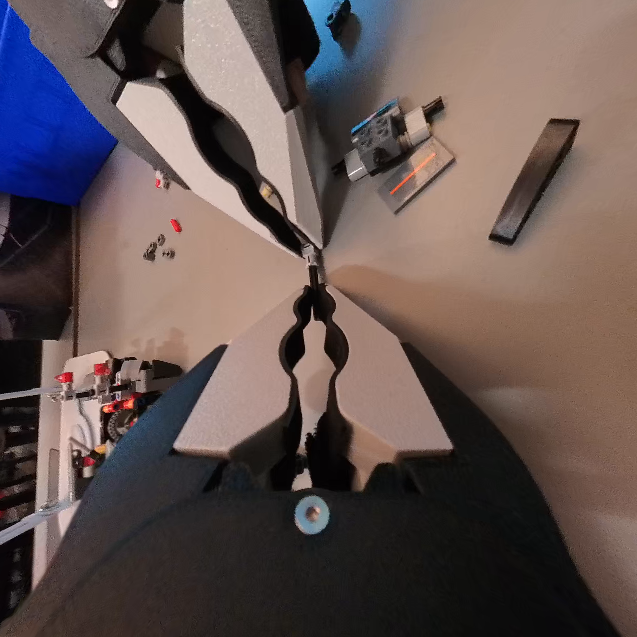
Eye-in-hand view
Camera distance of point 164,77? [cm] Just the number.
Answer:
12.0
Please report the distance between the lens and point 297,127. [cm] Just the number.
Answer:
11.2
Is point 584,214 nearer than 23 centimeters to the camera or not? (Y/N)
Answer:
Y.
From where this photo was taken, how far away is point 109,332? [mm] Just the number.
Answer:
320
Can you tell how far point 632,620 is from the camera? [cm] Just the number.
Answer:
8.5
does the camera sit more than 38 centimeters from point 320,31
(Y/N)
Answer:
N.
